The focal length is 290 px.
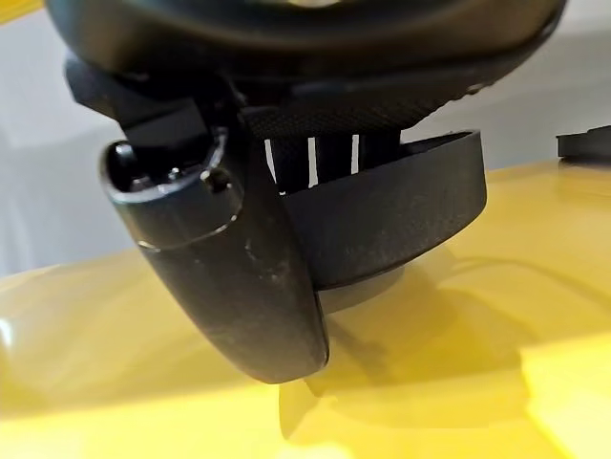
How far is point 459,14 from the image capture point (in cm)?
4.6

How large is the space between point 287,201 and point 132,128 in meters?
0.040

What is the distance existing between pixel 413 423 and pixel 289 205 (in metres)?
0.096

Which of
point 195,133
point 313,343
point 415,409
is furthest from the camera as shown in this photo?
point 415,409

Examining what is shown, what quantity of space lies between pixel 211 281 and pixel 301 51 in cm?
4.8

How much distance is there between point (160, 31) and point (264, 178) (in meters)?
0.030

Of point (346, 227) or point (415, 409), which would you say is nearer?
point (346, 227)

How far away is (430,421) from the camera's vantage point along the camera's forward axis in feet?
0.358

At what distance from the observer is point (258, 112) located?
0.199 feet

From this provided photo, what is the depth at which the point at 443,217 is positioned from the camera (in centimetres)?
8.7

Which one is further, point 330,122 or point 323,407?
point 323,407

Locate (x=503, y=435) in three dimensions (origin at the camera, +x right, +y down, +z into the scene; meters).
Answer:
(0.069, 0.068, 0.099)

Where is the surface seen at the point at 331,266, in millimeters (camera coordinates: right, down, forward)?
(8, 8, 82)

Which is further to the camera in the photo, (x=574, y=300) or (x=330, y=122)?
(x=574, y=300)

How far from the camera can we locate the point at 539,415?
0.102m

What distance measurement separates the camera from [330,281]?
84 mm

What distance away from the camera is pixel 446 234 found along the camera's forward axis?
0.289ft

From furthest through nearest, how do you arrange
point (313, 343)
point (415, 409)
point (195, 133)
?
1. point (415, 409)
2. point (313, 343)
3. point (195, 133)

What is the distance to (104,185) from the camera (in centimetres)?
6.6

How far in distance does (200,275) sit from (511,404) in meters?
0.123

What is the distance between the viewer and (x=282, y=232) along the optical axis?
0.067m

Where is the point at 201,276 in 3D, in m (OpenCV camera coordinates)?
(-0.022, 0.008, 0.063)

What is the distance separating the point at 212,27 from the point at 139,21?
1.1 centimetres
